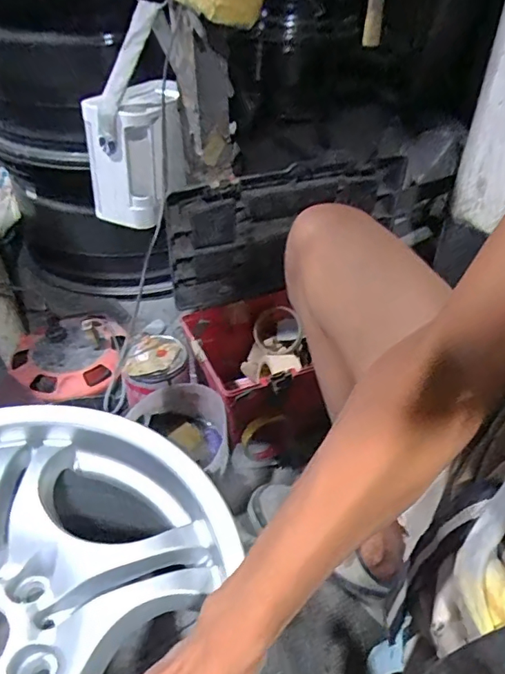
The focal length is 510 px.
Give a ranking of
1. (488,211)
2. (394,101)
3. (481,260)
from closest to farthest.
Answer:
(481,260)
(488,211)
(394,101)

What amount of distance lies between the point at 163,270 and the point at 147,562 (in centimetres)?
75.0

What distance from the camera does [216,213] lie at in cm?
76.3

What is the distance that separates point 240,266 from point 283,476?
0.352 meters

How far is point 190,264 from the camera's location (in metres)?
0.809

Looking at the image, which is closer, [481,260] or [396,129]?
[481,260]

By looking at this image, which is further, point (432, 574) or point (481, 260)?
point (432, 574)

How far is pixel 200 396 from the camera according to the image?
77.5cm

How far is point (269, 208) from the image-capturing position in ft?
2.656

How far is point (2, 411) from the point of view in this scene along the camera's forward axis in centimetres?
55.2

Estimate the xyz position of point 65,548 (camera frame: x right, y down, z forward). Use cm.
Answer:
(-17.1, 19.4, 45.5)

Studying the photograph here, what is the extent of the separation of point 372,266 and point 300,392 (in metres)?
0.295

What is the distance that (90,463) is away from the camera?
0.556 metres

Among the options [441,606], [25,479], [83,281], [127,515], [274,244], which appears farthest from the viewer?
[83,281]

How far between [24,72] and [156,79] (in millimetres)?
253

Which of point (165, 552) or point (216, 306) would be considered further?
point (216, 306)

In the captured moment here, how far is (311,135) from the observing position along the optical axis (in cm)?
163.4

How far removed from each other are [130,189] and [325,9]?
105.7cm

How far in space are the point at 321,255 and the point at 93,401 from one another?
469 mm

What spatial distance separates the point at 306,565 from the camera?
309 millimetres

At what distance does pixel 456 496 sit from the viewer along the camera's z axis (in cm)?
37.2

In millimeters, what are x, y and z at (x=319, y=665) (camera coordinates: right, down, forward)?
(79, 387, 571)

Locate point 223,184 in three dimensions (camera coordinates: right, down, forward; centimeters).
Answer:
(-4.0, -21.5, 72.9)
